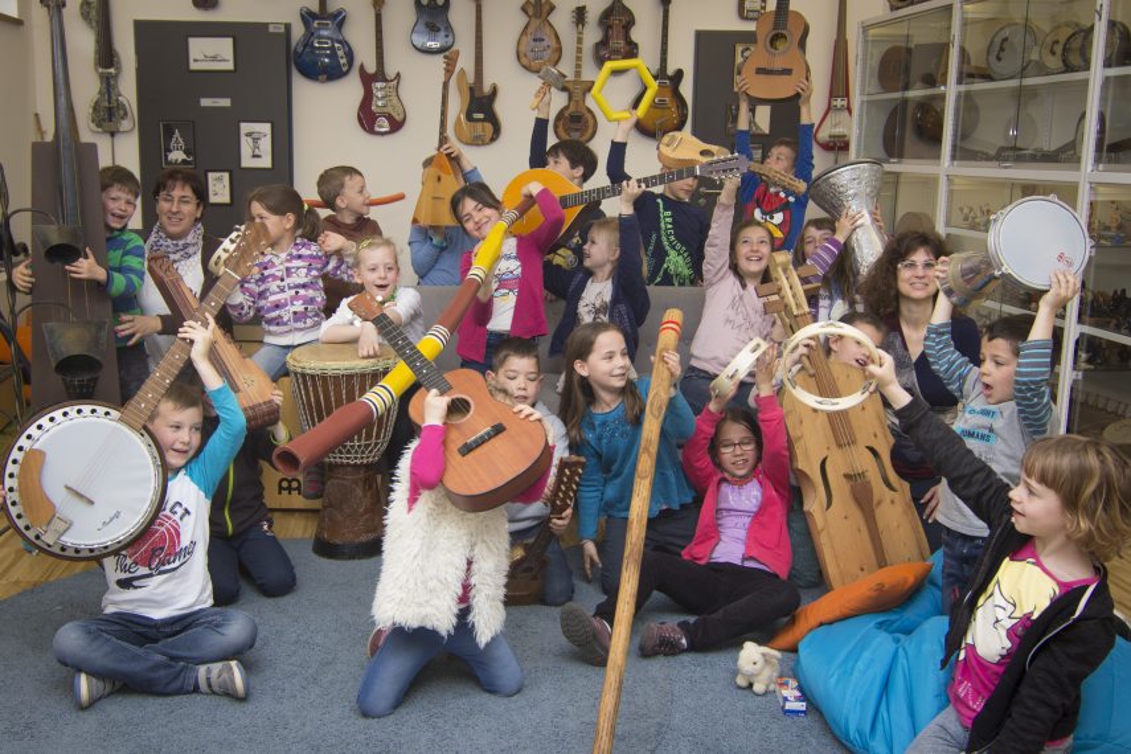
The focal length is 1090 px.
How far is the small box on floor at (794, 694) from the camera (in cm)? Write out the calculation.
Opposite edges: (787, 677), (796, 716)
Physical size: about 11.1 cm
Size in the image = sqrt((796 - 787)^2 + (716 - 677)^2) = 40 px
Distance from the camera = focal length * physical size / size in the image = 1090 * 11.1 / 40 = 302.5 cm
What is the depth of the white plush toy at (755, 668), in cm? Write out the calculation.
Opposite edges: (768, 647), (753, 693)
Physical size: about 13.8 cm
Size in the image = sqrt((768 - 753)^2 + (693 - 647)^2) = 48 px
Distance from the camera = focal length * physical size / size in the image = 1090 * 13.8 / 48 = 313.4 cm
